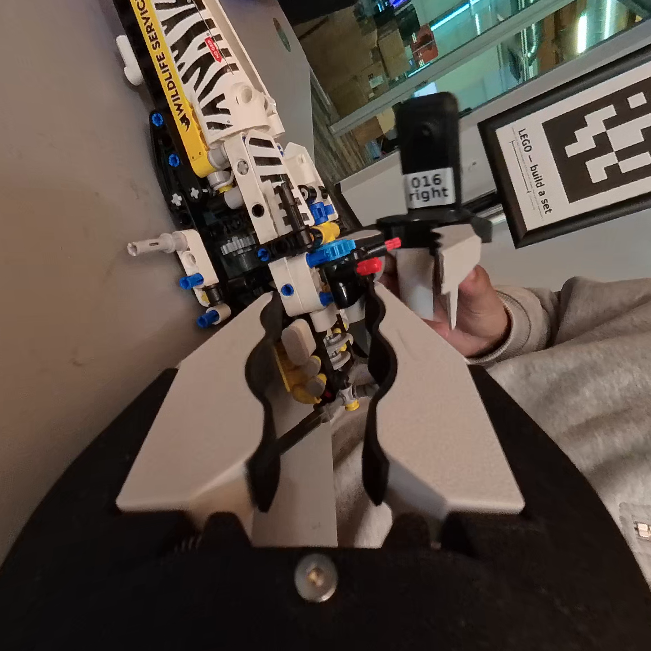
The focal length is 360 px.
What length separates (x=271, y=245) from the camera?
13.2 centimetres

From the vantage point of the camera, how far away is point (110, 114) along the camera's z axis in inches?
5.72

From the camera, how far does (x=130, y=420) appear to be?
78mm

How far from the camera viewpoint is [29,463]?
0.282 ft

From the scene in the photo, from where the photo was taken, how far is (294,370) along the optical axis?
149 millimetres

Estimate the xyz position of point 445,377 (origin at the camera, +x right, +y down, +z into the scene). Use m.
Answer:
(0.030, 0.013, 0.091)

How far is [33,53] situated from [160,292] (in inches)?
3.47

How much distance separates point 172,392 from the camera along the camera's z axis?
86 mm

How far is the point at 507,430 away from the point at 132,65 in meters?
0.191

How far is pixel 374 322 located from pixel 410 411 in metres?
0.043

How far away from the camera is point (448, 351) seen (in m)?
0.101

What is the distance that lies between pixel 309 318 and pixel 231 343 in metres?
0.047

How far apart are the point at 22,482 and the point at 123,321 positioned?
0.175 feet

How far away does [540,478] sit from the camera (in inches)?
2.66

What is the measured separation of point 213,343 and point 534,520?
0.083m

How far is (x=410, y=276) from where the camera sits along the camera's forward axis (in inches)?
11.05

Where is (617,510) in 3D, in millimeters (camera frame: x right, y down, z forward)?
(189, 119, 233)

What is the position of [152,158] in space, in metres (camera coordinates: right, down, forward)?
(-0.075, -0.073, 0.159)
